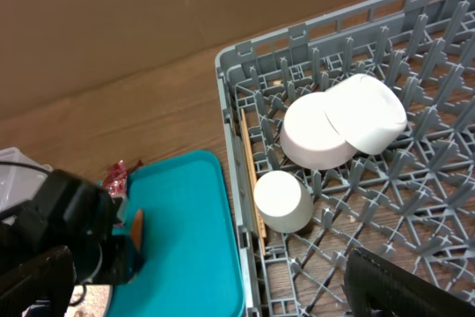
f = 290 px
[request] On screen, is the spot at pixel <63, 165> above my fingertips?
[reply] yes
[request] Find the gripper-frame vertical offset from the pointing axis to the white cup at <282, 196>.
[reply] down: 0.112 m
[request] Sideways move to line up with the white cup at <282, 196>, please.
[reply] right: 0.086 m
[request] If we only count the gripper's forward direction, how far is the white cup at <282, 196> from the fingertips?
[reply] 0.217 m
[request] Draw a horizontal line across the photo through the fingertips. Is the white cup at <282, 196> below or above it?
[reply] above
